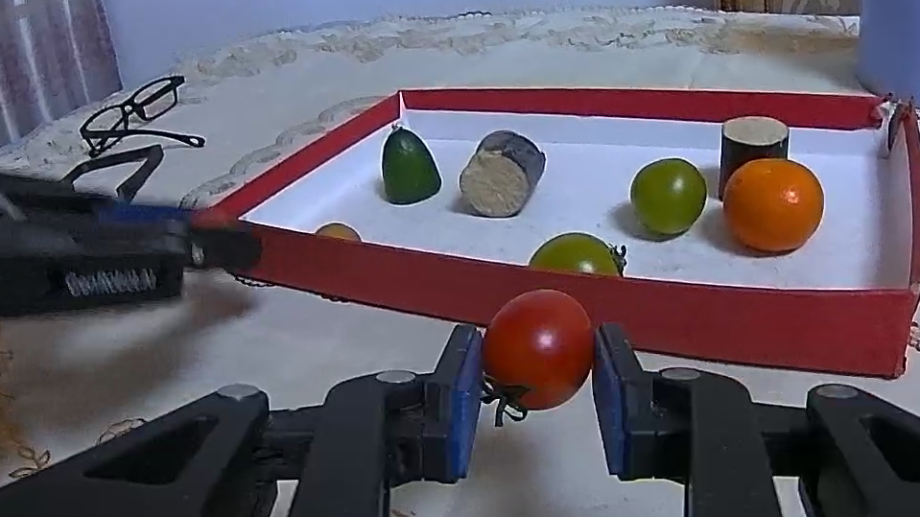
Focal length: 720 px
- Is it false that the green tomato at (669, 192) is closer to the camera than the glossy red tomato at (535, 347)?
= yes
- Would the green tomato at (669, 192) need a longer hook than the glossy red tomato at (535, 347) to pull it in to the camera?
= yes
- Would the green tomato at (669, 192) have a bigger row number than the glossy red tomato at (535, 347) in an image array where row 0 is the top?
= no
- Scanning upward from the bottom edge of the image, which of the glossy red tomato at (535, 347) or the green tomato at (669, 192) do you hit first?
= the glossy red tomato
